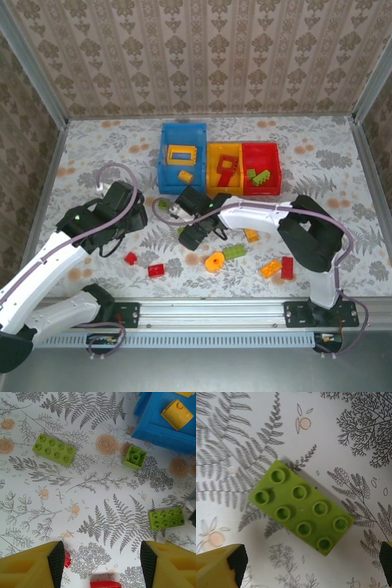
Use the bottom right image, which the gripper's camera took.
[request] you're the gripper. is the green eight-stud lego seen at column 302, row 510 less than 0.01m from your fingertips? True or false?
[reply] False.
